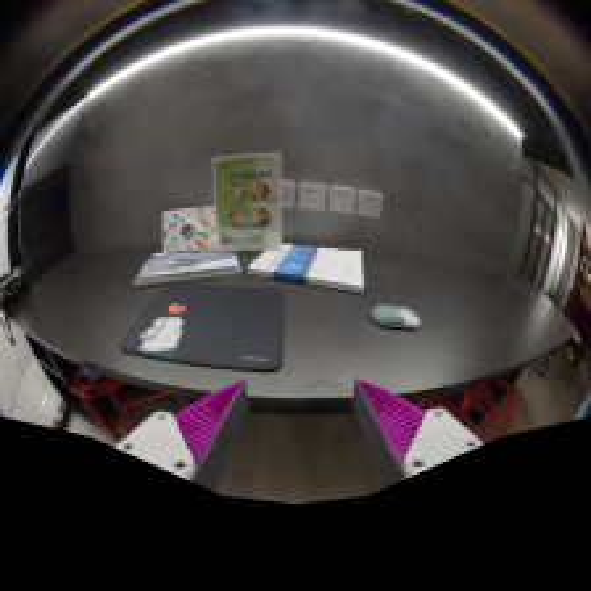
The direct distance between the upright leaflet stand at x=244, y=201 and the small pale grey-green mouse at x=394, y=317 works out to 54 centimeters.
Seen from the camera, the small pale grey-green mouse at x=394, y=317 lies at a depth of 44 centimeters.
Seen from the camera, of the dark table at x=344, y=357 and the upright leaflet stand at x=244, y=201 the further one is the upright leaflet stand.
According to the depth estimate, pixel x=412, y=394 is 30 centimeters from the camera.
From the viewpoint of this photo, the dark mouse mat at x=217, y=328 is 39 centimeters away.
